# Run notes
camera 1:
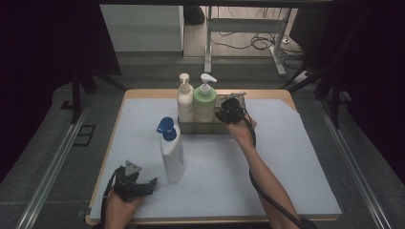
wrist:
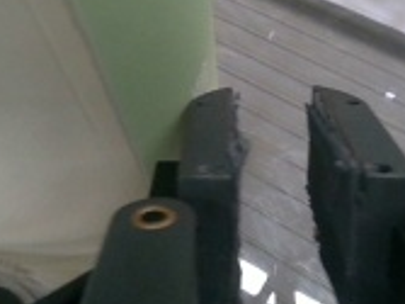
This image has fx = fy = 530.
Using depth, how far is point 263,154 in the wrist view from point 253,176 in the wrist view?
0.01 m
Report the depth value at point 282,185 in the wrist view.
0.18 m
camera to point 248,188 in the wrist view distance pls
0.18 m
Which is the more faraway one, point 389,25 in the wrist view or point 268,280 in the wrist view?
point 389,25 in the wrist view
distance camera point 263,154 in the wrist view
0.18 m
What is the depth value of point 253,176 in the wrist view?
0.18 m
